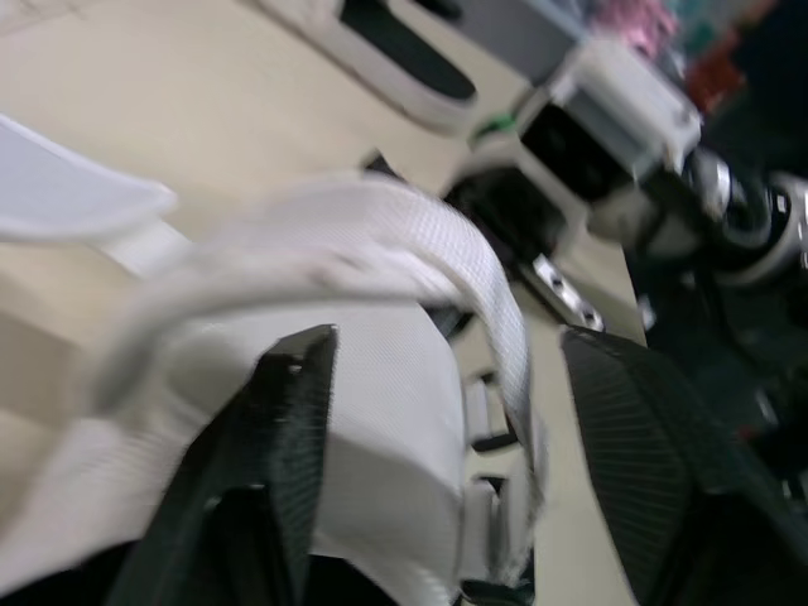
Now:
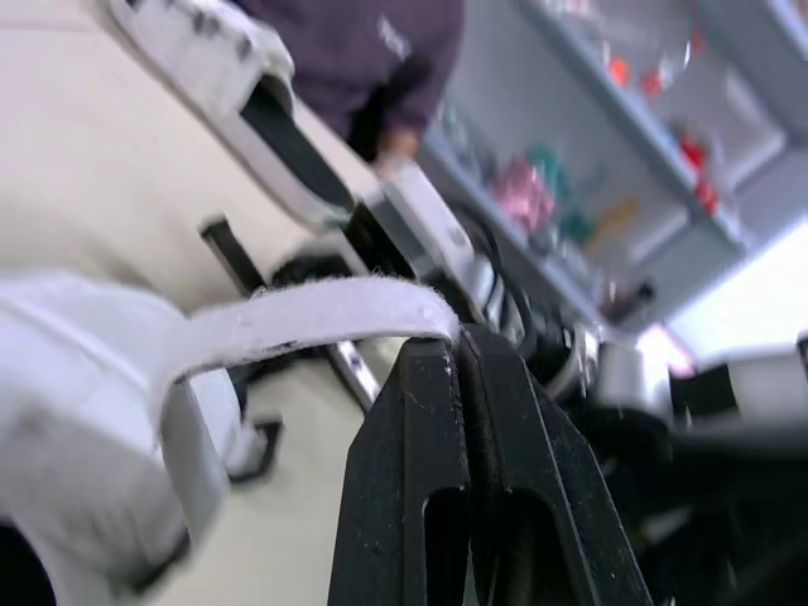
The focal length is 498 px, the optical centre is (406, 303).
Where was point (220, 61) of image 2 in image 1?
out of view
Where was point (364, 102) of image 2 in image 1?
out of view
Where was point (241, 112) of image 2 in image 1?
[341, 17]
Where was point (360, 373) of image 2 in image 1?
[563, 292]
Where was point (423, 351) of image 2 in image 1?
on the gripper
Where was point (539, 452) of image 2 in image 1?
on the gripper
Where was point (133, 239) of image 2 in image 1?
[289, 195]
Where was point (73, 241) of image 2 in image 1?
[242, 214]
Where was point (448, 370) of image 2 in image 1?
on the gripper
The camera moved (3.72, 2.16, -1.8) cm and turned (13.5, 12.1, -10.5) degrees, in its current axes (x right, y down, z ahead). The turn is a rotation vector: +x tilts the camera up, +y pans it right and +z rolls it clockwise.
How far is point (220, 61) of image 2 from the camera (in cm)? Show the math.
In image 1: out of view, so can't triangulate
Depth ≈ 37.4 cm
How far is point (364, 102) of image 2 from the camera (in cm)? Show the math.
In image 1: out of view, so can't triangulate
Depth ≈ 87.0 cm
